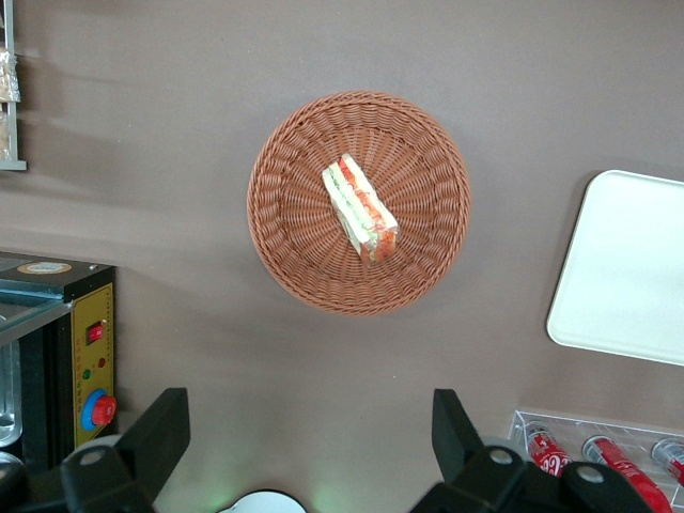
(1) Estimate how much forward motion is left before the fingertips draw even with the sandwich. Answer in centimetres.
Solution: 33.6 cm
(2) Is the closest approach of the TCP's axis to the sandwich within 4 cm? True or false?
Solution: false
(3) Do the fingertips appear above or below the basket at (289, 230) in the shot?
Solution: below
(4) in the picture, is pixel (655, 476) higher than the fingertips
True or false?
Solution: false
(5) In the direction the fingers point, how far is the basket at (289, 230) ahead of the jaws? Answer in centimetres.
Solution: 44.0 cm
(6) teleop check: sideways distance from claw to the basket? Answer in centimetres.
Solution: left: 6.5 cm
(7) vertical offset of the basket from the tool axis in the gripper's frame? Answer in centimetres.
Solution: up: 2.5 cm
